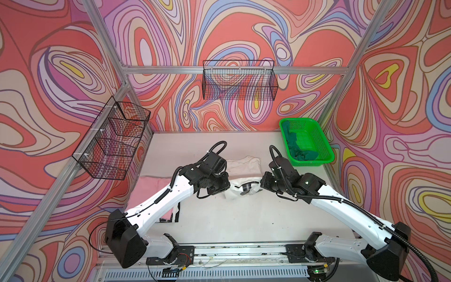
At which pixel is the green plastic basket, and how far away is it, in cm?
(301, 137), 121.5 cm
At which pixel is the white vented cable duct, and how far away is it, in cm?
(291, 273), 70.9 cm
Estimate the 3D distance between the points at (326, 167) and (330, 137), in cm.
20.4
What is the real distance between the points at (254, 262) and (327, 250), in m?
0.301
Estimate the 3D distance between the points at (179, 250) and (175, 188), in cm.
42.3
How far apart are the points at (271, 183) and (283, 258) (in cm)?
35.2
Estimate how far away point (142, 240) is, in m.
0.421
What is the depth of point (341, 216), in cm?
46.7
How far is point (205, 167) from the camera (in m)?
0.593
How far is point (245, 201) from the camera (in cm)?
91.3
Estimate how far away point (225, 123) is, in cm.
123.6
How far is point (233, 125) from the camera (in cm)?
125.6
